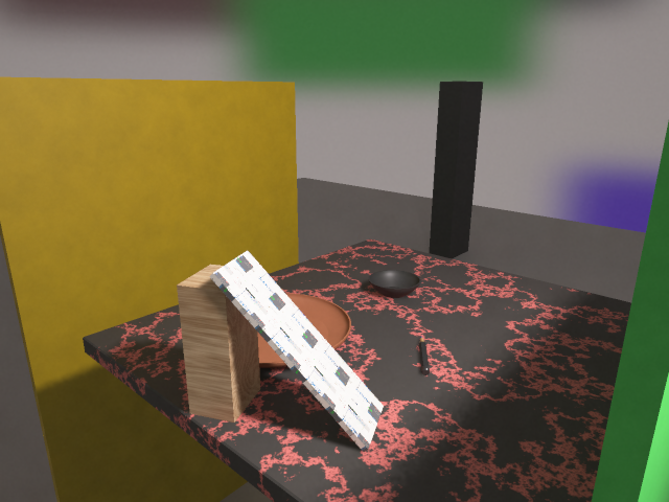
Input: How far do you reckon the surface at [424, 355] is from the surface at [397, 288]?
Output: 11 in
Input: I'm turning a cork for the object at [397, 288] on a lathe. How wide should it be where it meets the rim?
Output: 4 in
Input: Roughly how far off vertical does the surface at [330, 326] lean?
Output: 78 deg
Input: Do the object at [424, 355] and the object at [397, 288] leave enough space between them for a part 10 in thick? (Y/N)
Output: N
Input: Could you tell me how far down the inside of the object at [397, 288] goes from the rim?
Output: 1 in
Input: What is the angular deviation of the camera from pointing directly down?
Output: 72 deg
